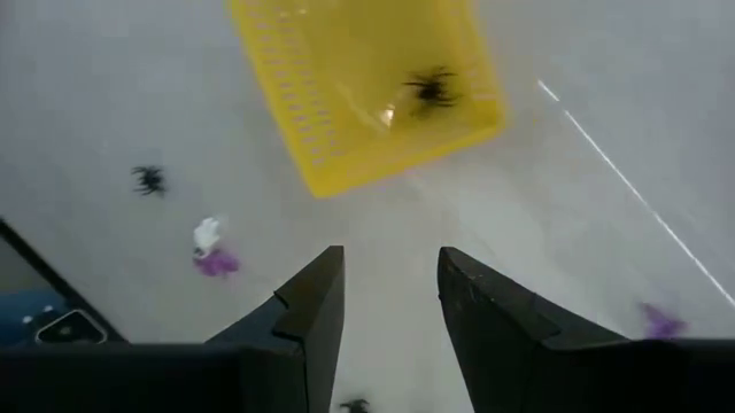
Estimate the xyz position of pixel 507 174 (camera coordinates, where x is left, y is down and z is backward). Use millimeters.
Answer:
(-90, -19, -240)

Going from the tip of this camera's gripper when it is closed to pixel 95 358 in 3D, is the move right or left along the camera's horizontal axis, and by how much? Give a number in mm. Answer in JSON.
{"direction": "left", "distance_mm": 35}

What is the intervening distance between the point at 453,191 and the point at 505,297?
0.18 meters

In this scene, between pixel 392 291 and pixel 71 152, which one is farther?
pixel 71 152

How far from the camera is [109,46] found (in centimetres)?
28.5

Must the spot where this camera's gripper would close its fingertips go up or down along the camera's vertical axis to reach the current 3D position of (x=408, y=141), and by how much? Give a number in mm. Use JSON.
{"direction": "up", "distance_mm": 56}

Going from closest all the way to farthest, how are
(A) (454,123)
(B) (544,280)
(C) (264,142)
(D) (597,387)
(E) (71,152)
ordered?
(D) (597,387), (A) (454,123), (B) (544,280), (C) (264,142), (E) (71,152)

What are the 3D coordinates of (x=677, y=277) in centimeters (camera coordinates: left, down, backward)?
(-19.5, 4.6, -23.2)

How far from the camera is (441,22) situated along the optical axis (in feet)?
0.72

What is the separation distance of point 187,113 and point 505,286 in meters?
0.28

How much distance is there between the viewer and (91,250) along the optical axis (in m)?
0.35

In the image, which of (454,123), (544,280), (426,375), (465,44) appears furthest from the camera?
(426,375)

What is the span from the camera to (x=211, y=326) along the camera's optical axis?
0.34 m

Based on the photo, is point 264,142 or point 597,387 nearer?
point 597,387

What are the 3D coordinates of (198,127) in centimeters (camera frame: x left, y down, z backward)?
(12.9, -5.9, -28.5)

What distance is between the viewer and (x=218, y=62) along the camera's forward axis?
266 mm

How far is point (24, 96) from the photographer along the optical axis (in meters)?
0.32

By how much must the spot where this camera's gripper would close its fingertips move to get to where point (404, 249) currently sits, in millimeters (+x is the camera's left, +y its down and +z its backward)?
(-17, 14, -163)

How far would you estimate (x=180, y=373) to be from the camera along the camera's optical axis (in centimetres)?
3.4

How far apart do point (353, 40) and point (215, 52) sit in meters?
0.10

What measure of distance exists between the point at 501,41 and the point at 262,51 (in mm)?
138

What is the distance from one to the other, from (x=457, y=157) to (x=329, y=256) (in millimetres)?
169

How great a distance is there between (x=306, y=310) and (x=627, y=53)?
233 mm

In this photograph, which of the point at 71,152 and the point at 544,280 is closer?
the point at 544,280

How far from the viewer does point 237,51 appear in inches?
10.27

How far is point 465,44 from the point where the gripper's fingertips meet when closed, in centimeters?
13.7

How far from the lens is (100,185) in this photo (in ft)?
1.07
